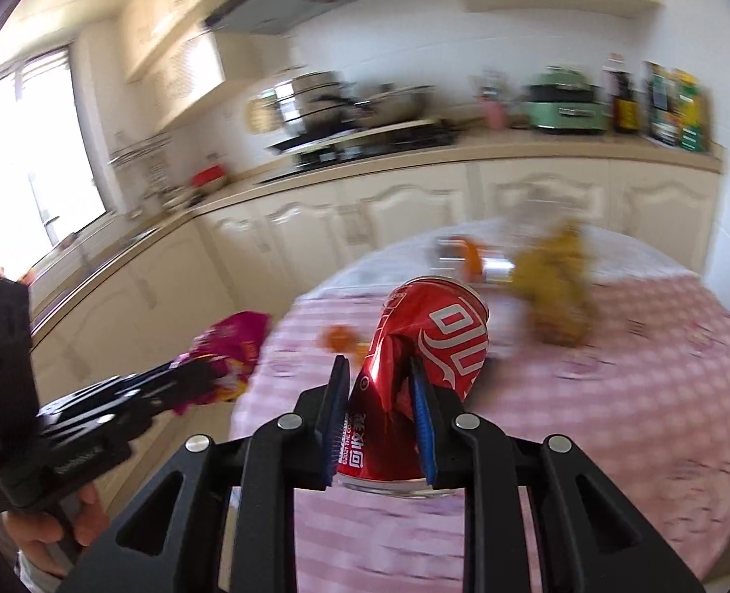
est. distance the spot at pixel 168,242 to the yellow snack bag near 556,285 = 141 cm
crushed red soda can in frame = Yes
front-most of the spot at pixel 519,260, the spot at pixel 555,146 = The spot at pixel 519,260
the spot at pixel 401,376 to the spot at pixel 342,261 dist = 101 cm
